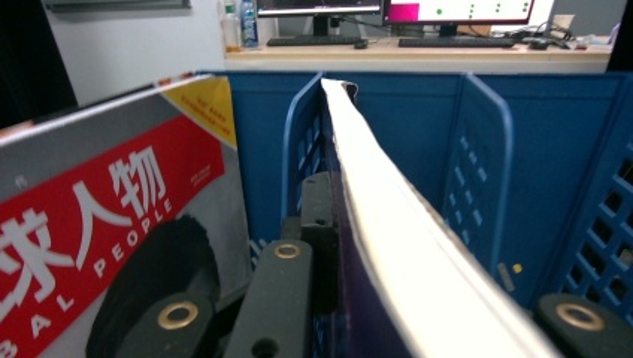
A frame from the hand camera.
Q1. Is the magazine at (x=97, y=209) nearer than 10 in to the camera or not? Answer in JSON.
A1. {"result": true}

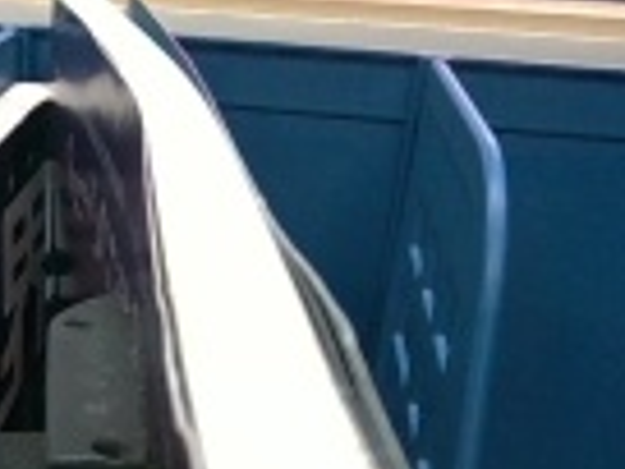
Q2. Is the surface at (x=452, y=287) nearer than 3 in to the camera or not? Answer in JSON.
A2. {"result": false}

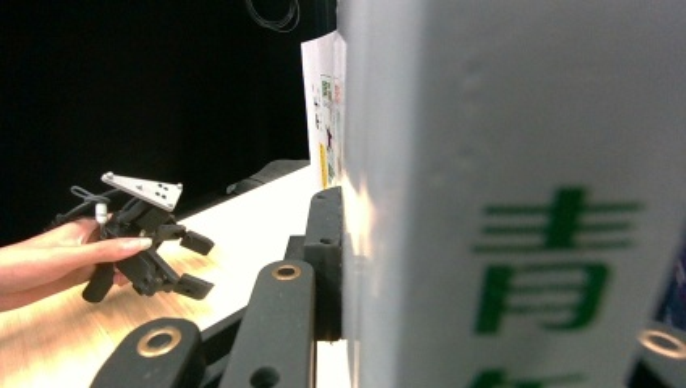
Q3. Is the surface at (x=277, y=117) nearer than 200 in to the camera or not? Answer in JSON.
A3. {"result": true}

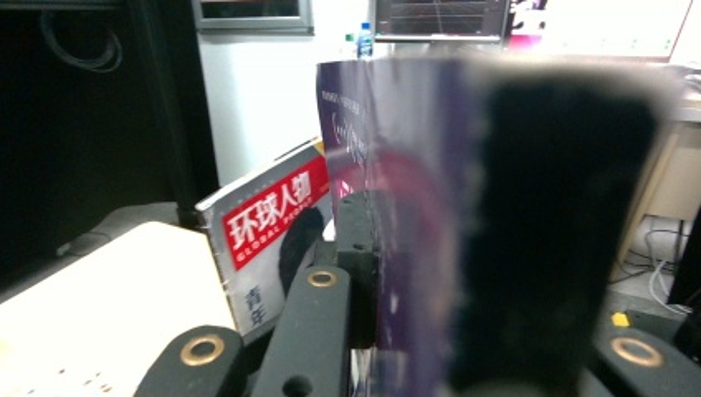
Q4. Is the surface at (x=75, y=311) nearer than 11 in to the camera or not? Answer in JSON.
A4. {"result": false}

